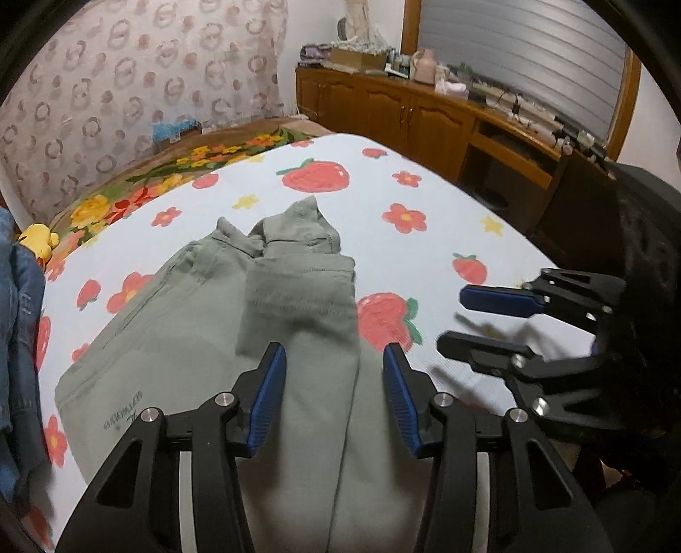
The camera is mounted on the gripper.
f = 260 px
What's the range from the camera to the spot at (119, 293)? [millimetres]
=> 172 mm or so.
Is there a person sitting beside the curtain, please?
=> No, nobody is sitting there.
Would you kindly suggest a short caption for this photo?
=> Robot grippers reaching over laundry
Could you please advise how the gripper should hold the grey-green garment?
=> Gently pinch a fabric fold
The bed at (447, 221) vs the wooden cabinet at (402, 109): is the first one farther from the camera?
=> No
